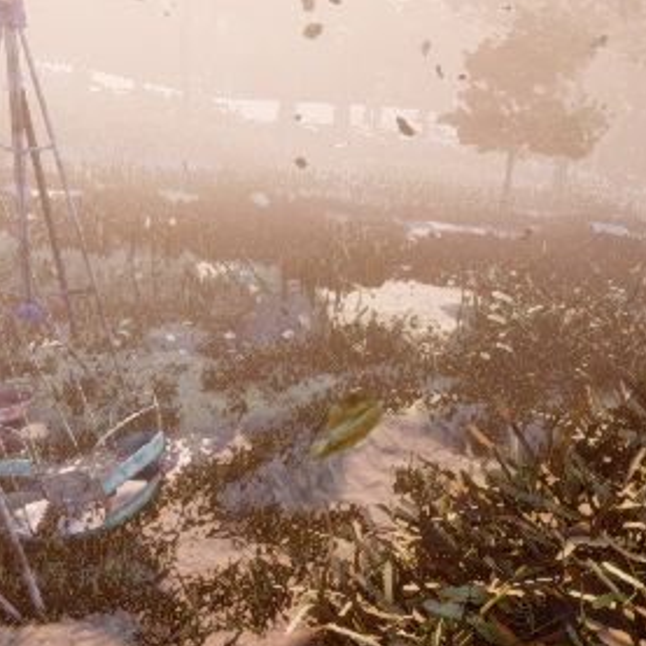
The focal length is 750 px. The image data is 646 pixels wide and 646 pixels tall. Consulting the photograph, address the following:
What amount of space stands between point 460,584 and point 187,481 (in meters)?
5.50

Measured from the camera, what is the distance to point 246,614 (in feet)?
25.5

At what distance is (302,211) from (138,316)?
586 inches

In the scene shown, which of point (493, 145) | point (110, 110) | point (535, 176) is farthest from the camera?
point (535, 176)

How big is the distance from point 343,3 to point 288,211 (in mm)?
58769

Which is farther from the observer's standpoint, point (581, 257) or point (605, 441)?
point (581, 257)

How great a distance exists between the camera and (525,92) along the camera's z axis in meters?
32.1

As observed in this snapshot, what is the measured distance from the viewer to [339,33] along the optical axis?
83.6 m

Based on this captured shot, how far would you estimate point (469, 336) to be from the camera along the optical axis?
51.2 feet

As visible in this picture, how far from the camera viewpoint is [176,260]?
68.5 ft

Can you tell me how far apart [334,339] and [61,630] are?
362 inches

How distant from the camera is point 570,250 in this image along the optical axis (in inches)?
1126

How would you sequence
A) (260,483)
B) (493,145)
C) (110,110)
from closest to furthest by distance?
(260,483) < (493,145) < (110,110)

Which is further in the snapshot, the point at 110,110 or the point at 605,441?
the point at 110,110

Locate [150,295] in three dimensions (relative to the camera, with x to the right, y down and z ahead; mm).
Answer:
(-4370, -604, 20158)

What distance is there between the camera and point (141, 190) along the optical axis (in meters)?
33.3

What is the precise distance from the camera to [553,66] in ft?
104

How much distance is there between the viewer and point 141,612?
7.97 meters

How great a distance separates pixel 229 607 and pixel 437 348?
9.38 meters

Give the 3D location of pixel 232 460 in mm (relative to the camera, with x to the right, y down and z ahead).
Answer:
(-1293, 2053, 10943)

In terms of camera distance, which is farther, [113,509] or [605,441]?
[113,509]

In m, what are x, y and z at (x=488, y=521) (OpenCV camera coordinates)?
(1.61, 1.93, 6.93)

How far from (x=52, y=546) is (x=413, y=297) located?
12.1 metres
